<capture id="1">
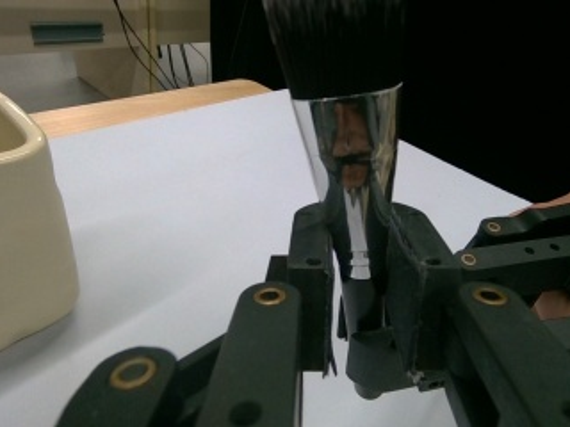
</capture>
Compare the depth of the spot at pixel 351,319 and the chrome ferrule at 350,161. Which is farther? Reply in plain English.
Given the spot at pixel 351,319 and the chrome ferrule at 350,161, the farther one from the lens is the spot at pixel 351,319.

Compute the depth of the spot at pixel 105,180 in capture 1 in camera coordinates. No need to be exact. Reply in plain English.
The estimated depth of the spot at pixel 105,180 in capture 1 from the camera is 33cm.

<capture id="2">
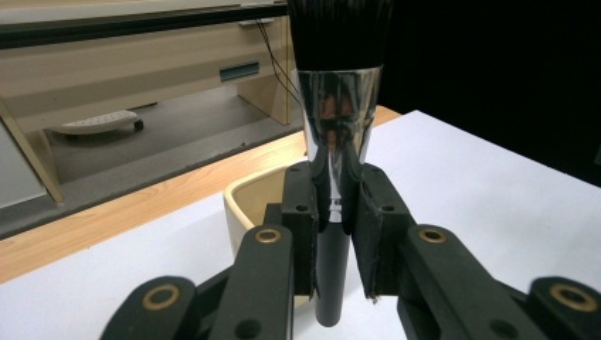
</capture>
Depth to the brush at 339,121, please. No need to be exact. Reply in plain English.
The distance from the camera to the brush at 339,121 is 7cm.

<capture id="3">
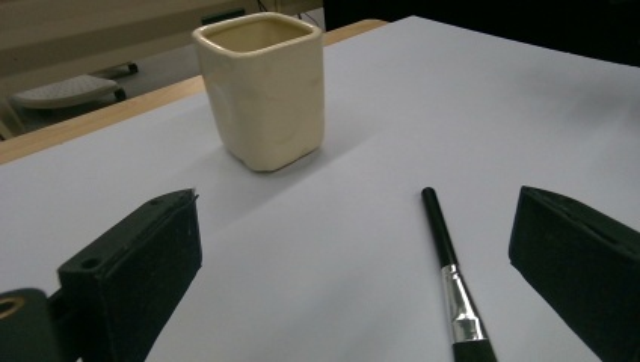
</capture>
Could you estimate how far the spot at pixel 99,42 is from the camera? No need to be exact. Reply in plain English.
The estimated depth of the spot at pixel 99,42 from the camera is 118cm.

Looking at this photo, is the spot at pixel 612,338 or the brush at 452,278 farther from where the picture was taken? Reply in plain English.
Comparing the brush at 452,278 and the spot at pixel 612,338, the more distant object is the brush at 452,278.

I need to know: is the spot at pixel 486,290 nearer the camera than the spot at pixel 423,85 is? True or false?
true

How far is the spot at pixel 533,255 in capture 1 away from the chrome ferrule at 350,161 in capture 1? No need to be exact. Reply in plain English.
The distance of the spot at pixel 533,255 in capture 1 from the chrome ferrule at 350,161 in capture 1 is about 9cm.

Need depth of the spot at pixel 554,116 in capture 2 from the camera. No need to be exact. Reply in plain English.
The range from the camera to the spot at pixel 554,116 in capture 2 is 82cm.

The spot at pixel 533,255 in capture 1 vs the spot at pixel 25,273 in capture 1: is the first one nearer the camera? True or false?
true

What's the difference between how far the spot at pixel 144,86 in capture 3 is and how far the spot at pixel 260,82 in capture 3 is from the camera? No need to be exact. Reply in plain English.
Taking the spot at pixel 260,82 in capture 3 as the reference, the spot at pixel 144,86 in capture 3 is farther away by 157cm.

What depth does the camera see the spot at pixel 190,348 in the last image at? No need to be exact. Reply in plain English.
The depth of the spot at pixel 190,348 in the last image is 18cm.

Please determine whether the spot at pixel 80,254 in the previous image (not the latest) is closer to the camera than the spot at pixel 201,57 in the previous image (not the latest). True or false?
true

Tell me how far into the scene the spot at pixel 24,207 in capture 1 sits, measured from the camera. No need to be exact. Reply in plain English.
From where the picture was taken, the spot at pixel 24,207 in capture 1 is about 17cm away.

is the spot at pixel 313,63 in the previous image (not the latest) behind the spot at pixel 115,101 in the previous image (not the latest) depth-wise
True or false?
false

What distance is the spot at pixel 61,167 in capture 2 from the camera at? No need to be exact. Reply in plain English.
From where the picture was taken, the spot at pixel 61,167 in capture 2 is about 147cm away.

